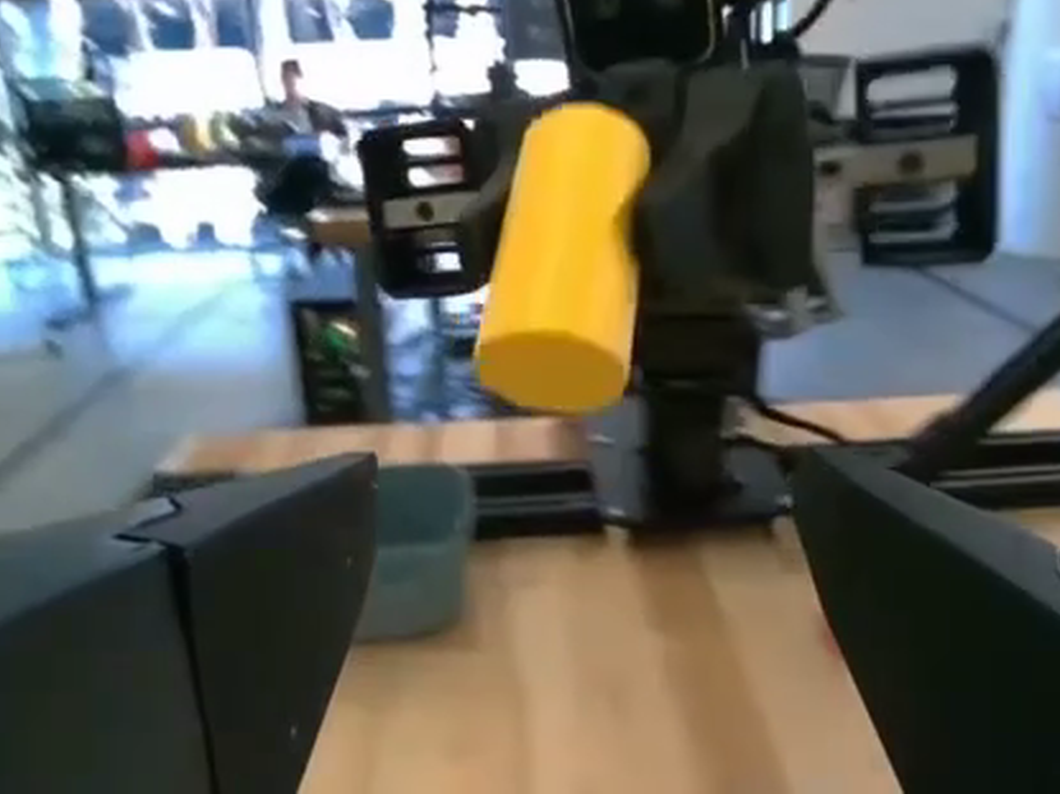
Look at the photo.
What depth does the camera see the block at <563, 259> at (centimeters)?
15.6 centimeters
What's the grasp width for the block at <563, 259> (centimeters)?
2.7 centimeters
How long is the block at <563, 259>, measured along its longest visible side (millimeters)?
67 millimeters
